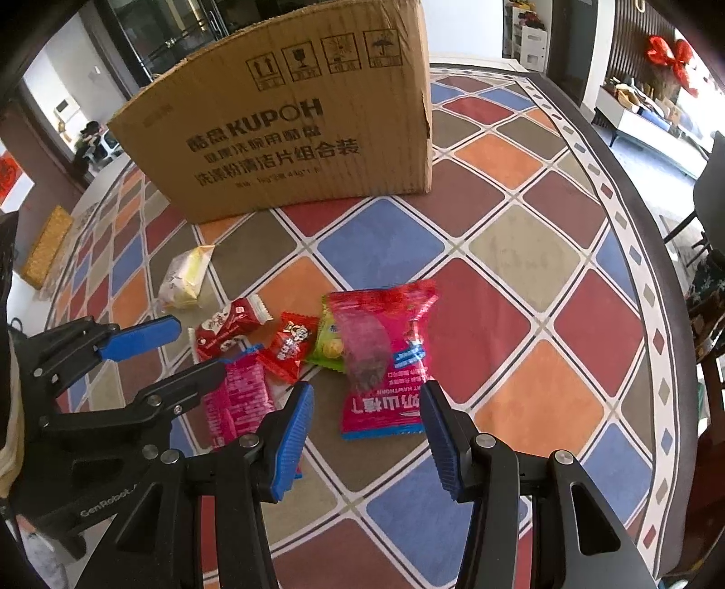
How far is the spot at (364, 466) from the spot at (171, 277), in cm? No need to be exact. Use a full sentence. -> A straight line from the spot at (364, 466) to the spot at (171, 277) would be 19 centimetres long.
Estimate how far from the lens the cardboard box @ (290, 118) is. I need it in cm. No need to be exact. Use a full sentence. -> The z-distance from the camera to the cardboard box @ (290, 118) is 13 centimetres.
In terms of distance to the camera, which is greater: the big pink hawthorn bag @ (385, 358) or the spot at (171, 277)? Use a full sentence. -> From the camera's viewpoint, the farther of the big pink hawthorn bag @ (385, 358) and the spot at (171, 277) is the spot at (171, 277).
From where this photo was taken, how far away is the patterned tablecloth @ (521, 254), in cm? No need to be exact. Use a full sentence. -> The camera is separated from the patterned tablecloth @ (521, 254) by 17 centimetres.
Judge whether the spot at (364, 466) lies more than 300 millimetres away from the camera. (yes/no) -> No
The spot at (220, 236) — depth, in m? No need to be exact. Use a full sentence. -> The spot at (220, 236) lies at roughly 0.22 metres from the camera.
